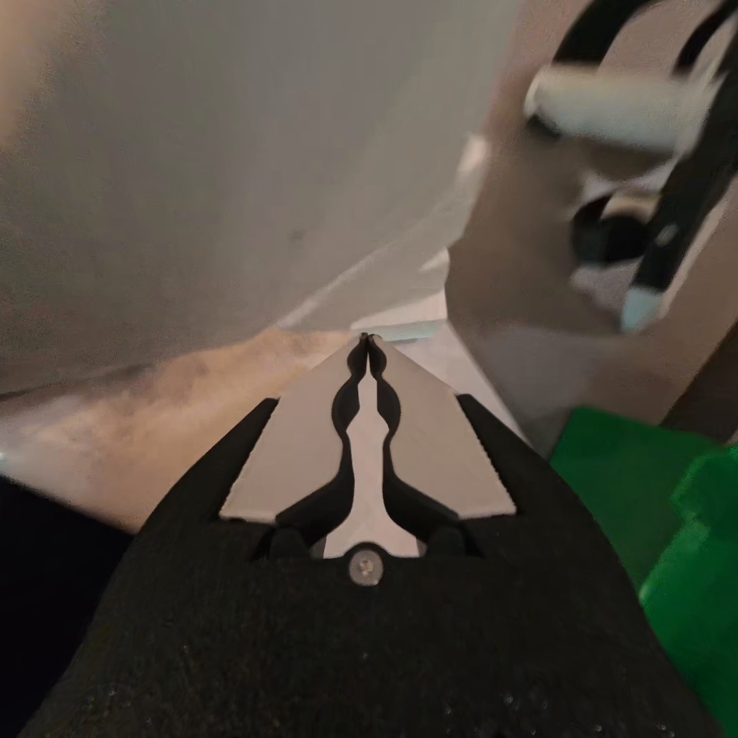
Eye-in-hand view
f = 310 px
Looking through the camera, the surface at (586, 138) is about 7.5 in away.
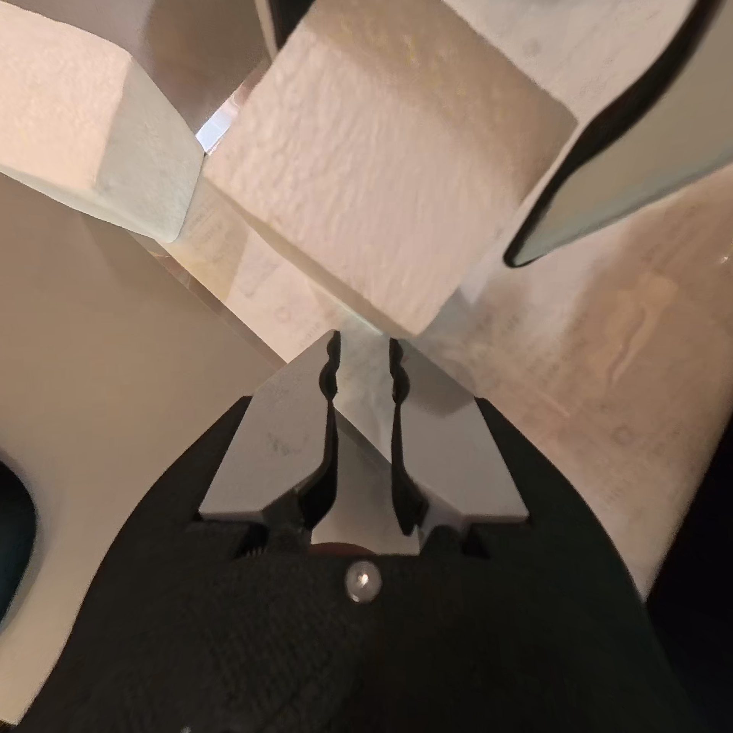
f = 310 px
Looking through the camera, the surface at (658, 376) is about 5.6 in away.
